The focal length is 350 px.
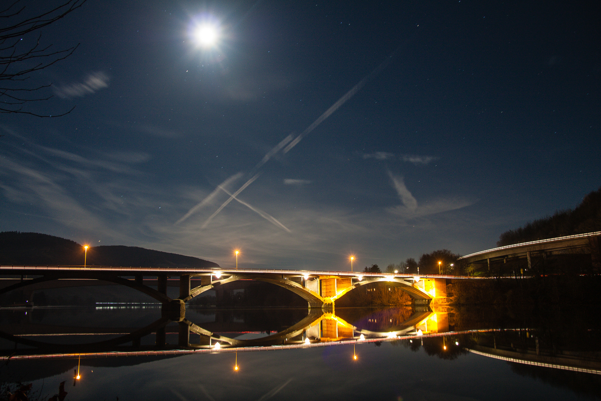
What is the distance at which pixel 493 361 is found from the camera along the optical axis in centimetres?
1239

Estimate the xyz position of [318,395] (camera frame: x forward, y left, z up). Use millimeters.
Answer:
(8531, -435, -4808)

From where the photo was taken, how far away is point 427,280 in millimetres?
78438

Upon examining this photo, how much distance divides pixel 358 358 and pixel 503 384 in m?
5.54

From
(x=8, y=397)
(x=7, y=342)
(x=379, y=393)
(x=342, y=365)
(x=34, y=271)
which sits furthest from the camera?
(x=34, y=271)

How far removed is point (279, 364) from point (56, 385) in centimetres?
689

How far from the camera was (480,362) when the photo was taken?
12.2 meters

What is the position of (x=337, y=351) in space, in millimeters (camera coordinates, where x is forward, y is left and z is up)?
(15742, -1666, -6876)

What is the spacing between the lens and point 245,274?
5822cm

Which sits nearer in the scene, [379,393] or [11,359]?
[379,393]

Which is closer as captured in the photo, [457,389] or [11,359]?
[457,389]

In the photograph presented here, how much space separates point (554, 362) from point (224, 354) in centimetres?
1262

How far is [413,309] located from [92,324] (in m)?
53.2

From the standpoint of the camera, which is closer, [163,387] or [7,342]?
[163,387]

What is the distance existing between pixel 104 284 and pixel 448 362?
8122 cm

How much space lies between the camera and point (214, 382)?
9992 millimetres

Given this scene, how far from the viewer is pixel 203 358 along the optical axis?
46.8ft

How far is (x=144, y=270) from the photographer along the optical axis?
168ft

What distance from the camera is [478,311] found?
49.3 meters

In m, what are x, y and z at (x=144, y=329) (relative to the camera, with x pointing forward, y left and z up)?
(31.12, 14.03, -11.59)

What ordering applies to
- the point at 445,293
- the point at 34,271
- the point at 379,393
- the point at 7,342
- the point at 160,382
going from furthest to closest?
the point at 445,293, the point at 34,271, the point at 7,342, the point at 160,382, the point at 379,393

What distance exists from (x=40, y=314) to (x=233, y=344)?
6597 cm

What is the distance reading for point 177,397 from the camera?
8609mm
